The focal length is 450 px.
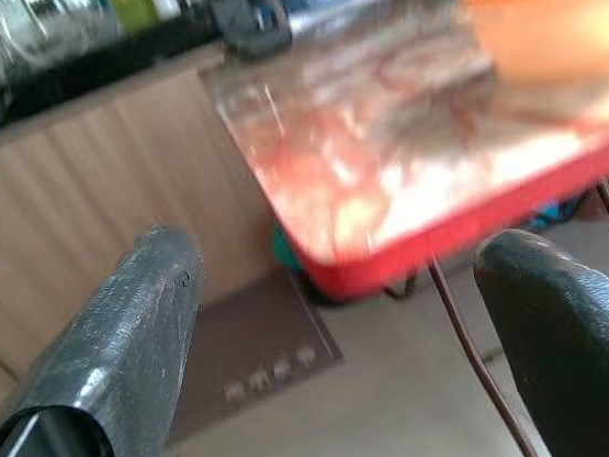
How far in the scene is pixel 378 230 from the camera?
0.208 meters

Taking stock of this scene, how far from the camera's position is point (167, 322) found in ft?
0.251

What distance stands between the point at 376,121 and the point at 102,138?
3.254 feet

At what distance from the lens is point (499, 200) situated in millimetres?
203

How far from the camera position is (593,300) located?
67 mm

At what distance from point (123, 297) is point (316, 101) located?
39.8cm

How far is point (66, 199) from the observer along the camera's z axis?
117.1cm

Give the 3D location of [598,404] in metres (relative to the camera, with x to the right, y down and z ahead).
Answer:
(0.043, 0.026, 0.063)

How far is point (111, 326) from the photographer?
0.064 m

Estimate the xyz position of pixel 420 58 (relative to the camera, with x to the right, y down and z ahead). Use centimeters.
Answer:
(11.8, -17.2, 44.9)

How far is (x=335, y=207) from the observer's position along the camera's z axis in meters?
0.242

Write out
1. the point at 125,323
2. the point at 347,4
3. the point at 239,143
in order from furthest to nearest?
1. the point at 347,4
2. the point at 239,143
3. the point at 125,323

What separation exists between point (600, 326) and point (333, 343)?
3.841 ft

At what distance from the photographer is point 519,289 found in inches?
3.27

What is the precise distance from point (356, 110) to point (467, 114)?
109 mm

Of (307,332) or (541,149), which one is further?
(307,332)

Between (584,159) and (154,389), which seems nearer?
(154,389)

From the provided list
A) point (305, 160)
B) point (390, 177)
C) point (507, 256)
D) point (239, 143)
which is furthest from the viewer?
point (239, 143)

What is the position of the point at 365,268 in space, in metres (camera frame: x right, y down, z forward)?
(0.027, 0.017, 0.196)

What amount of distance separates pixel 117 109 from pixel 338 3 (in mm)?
596

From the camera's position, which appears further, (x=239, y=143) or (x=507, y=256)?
(x=239, y=143)

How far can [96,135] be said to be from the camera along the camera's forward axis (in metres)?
1.128

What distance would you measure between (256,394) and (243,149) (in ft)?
2.921
